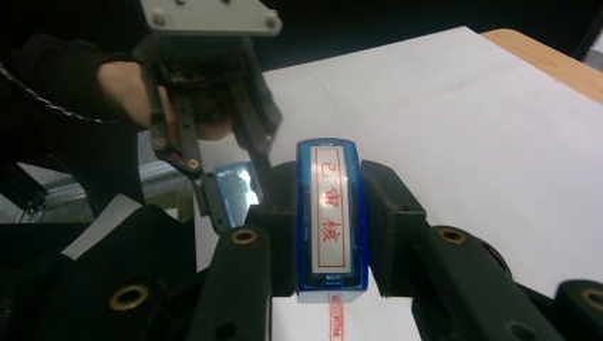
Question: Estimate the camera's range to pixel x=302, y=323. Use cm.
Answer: Around 24.0 centimetres.

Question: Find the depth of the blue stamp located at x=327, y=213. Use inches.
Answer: Around 3.4 inches.

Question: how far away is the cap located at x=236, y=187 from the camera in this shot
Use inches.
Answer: Around 7.1 inches.

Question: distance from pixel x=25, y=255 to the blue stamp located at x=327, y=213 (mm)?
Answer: Around 429 millimetres.

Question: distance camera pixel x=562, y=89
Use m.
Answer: Around 0.402 metres.

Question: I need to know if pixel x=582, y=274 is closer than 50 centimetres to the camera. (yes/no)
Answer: Yes.

